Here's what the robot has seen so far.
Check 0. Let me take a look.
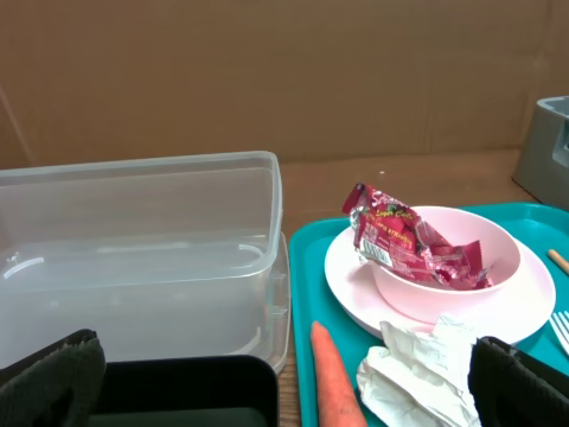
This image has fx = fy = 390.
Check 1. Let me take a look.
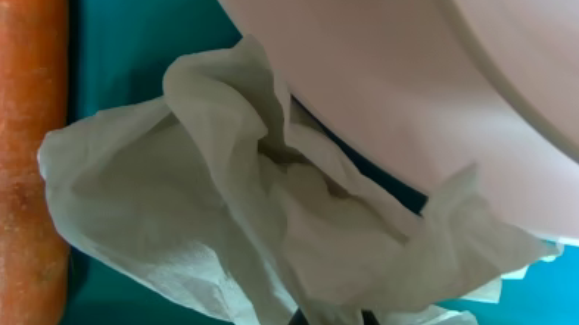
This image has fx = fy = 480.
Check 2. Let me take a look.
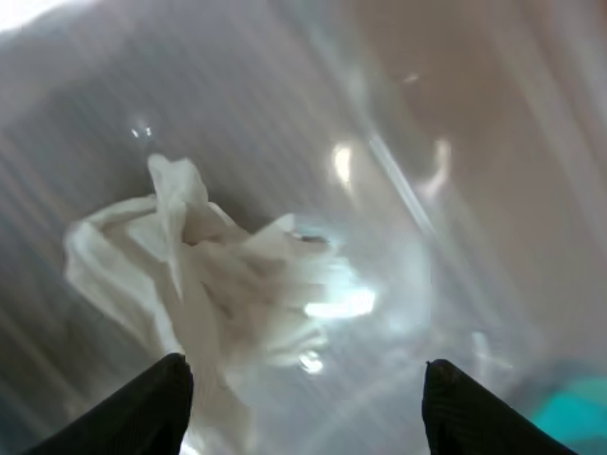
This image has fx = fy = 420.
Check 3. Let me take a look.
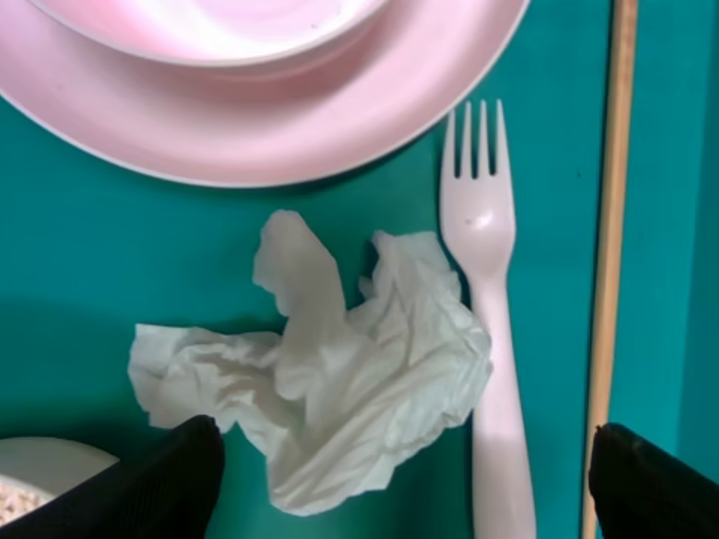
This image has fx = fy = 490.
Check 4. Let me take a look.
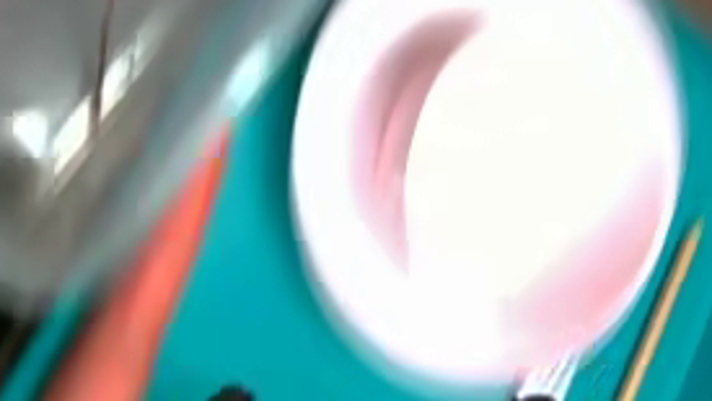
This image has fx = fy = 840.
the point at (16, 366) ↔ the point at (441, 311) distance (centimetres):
15.4
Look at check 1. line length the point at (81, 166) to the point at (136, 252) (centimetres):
1.9
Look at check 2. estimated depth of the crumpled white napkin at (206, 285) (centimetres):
16.5
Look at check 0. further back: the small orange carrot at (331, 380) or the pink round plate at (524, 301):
pink round plate
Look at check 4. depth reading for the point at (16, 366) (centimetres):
27.4
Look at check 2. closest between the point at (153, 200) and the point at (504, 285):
point at (153, 200)
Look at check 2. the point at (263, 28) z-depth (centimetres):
17.6
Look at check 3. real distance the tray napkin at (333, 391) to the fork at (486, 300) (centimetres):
6.0
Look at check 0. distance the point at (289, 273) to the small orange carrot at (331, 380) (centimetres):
12.7
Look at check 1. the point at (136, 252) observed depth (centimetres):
9.7
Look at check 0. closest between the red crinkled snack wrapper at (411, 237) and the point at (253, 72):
red crinkled snack wrapper at (411, 237)
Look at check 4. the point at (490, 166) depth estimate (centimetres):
30.9
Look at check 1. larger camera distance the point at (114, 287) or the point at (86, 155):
point at (114, 287)
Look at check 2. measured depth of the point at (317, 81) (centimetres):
18.4
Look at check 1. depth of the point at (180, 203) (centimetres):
9.8
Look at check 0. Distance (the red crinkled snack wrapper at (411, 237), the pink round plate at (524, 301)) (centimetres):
9.6
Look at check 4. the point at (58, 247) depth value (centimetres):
28.2
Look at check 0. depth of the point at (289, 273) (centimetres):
35.9
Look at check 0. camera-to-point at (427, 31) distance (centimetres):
51.7
